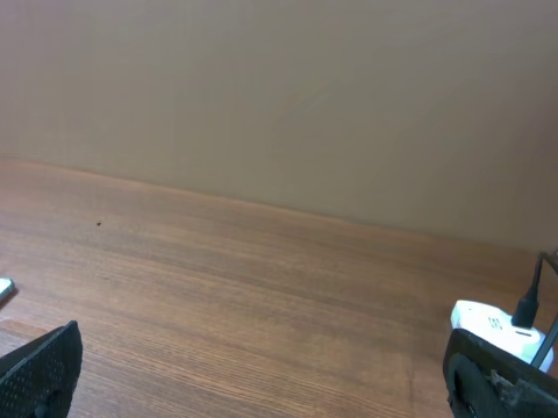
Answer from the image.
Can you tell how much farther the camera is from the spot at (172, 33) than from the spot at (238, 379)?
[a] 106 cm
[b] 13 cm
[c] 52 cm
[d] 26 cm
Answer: d
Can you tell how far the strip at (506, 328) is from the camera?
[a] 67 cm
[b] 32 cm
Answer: b
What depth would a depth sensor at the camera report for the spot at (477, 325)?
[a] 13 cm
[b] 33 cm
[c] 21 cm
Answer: b
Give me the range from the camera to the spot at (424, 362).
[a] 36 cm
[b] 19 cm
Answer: a
